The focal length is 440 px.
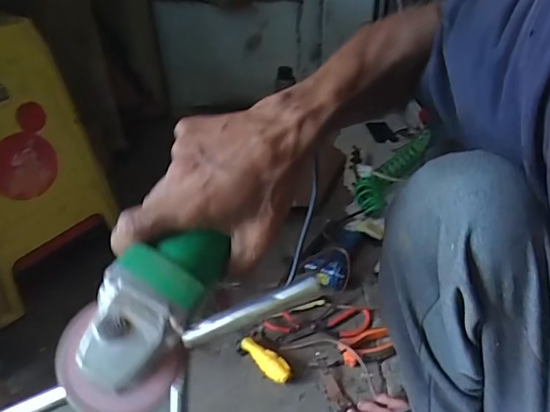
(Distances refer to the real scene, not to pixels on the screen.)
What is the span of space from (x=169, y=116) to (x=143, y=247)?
1186 mm

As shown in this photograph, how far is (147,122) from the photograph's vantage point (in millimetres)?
1350

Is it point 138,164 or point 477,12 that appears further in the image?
point 138,164

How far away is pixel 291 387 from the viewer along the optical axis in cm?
70.0

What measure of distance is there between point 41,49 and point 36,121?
4.69 inches

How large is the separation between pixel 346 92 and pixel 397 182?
0.854 meters

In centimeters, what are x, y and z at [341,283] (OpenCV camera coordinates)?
(13.0, 15.2, 86.3)

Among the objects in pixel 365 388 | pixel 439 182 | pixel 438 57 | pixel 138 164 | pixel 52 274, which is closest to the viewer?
pixel 439 182

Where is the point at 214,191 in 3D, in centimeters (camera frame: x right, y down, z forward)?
(-4.1, -1.0, 29.7)

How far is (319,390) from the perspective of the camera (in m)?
0.699

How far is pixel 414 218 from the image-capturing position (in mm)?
336

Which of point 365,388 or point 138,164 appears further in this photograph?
point 138,164

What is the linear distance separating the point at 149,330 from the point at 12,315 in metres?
0.636

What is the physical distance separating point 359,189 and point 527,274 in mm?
791

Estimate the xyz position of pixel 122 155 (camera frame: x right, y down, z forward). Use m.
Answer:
(-0.447, -0.147, 1.290)

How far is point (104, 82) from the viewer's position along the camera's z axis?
1144 millimetres

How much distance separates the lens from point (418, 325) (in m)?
0.403

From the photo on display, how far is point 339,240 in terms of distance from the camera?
39.84 inches

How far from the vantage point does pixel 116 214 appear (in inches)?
35.86

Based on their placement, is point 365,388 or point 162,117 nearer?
point 365,388

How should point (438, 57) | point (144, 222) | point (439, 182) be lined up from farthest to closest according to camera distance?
point (438, 57) → point (439, 182) → point (144, 222)

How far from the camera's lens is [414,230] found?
0.333 meters

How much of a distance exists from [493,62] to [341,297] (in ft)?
2.001
